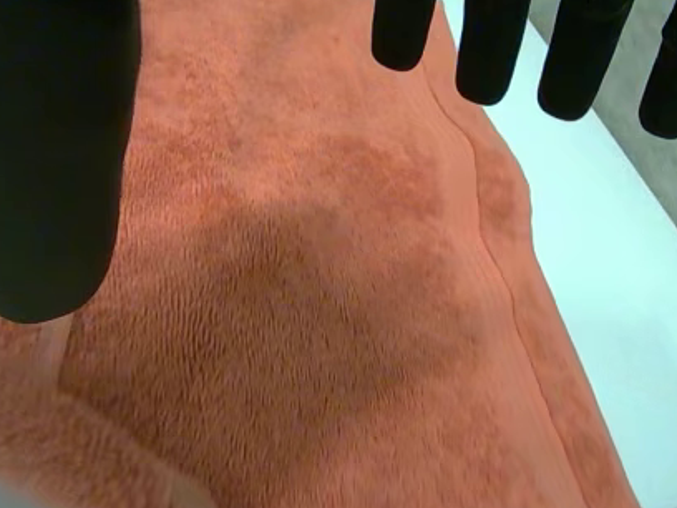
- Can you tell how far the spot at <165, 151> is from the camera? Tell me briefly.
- Somewhere near 9.8 inches.
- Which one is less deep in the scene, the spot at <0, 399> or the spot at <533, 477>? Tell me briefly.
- Looks like the spot at <0, 399>.
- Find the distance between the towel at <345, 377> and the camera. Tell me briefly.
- 9.7 inches or so.
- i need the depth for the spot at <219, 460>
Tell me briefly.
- 7.9 inches or so.
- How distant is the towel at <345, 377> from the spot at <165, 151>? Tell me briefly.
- I'd say 4.2 inches.
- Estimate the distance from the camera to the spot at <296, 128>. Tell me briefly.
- Around 11.7 inches.
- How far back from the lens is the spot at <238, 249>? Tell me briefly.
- 9.6 inches from the camera.
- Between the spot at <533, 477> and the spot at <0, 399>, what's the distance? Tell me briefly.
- About 8.2 inches, straight-line.
